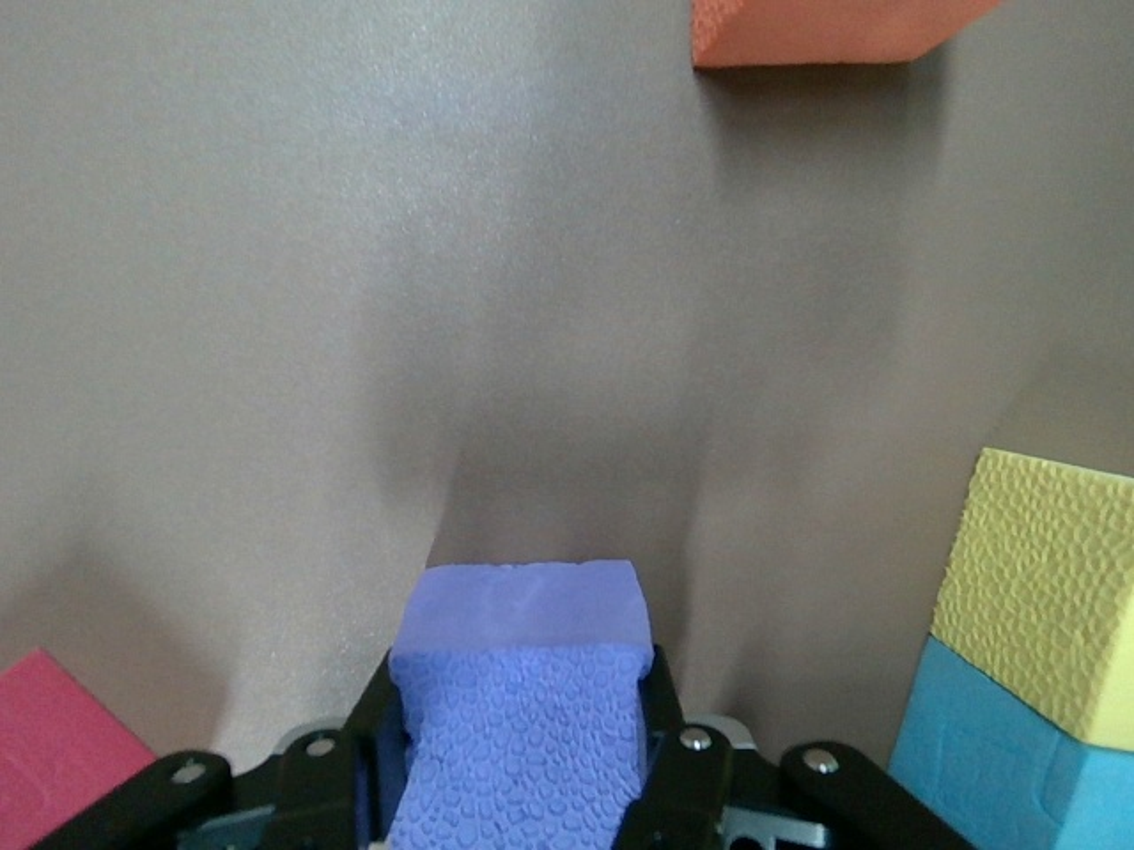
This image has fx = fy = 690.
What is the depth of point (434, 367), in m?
0.184
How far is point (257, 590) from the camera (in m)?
0.188
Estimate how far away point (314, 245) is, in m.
0.176
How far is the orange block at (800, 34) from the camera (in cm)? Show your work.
True size ≈ 6.3 cm
Edges: (693, 34), (954, 34)
Size in pixels = 954 − 693 = 261 px
Depth = focal length × true size / size in pixels = 690 × 6.3 / 261 = 16.7 cm
